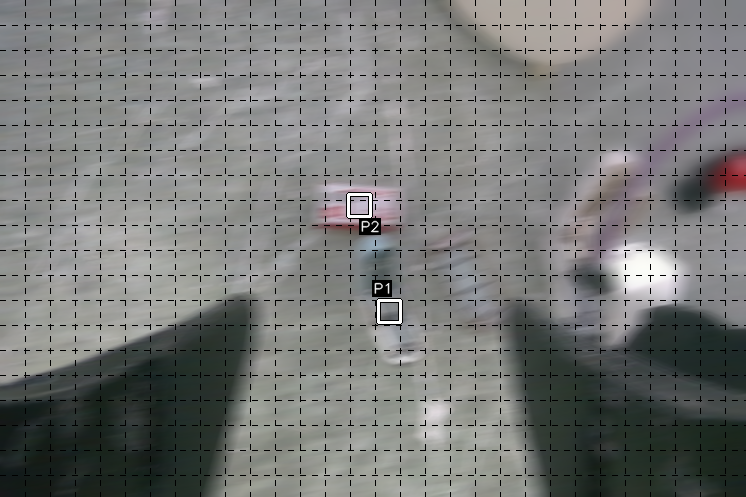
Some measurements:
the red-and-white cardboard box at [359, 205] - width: 3.9 cm
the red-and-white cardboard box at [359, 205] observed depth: 39.1 cm
